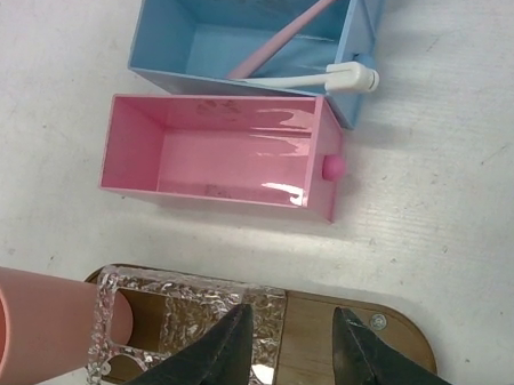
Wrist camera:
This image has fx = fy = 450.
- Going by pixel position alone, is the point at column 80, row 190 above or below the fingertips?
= above
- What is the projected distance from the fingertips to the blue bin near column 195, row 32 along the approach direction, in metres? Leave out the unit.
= 0.329
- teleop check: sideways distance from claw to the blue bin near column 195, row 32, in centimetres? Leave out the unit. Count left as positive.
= 8.9
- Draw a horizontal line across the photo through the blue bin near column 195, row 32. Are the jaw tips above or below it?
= below
